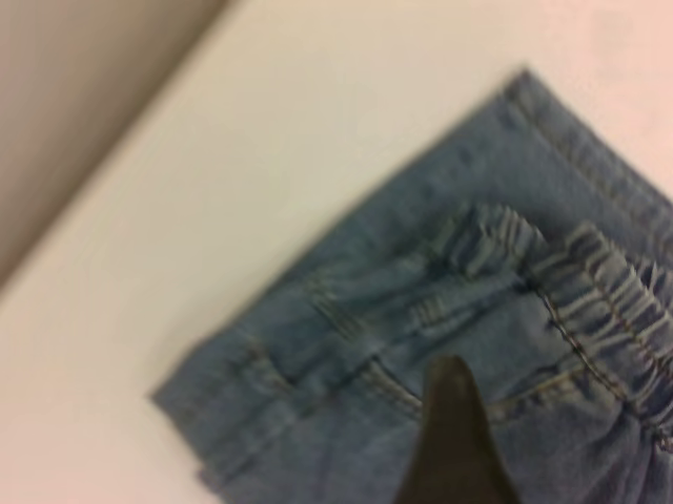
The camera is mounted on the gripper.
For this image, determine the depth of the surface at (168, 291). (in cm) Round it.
37

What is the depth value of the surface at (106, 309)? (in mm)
376

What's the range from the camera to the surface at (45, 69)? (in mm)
352

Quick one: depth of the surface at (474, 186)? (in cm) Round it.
34

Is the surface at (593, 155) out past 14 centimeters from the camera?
Yes.

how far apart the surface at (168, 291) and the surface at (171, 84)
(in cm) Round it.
12

